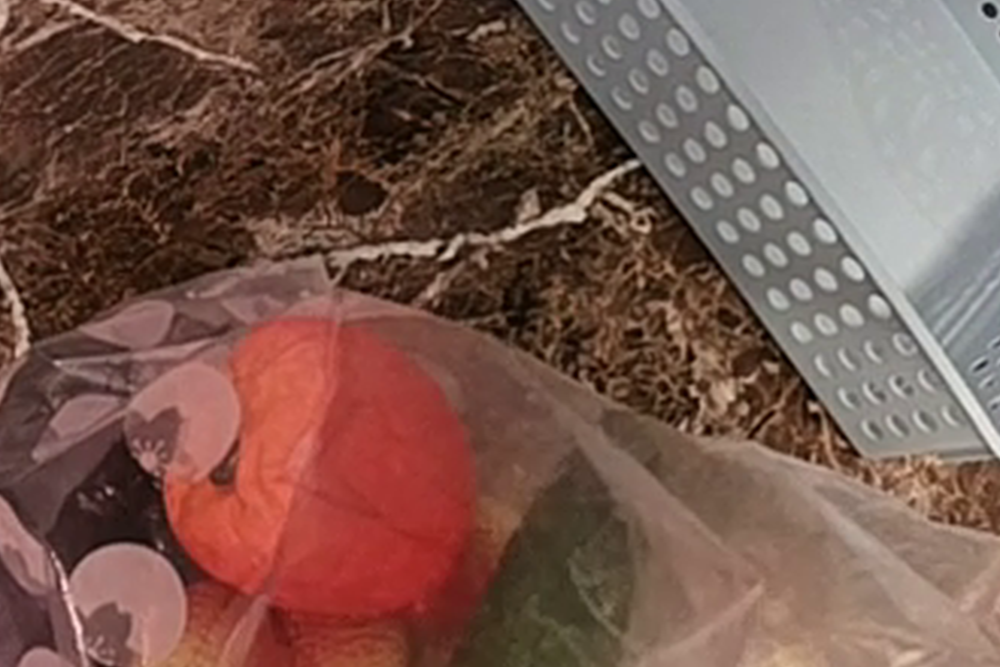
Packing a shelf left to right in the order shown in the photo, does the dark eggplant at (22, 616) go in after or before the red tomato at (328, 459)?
before

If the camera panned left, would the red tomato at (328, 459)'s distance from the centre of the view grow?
no

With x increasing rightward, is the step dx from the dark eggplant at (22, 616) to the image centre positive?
yes

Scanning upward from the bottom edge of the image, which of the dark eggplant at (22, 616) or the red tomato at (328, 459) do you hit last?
the red tomato

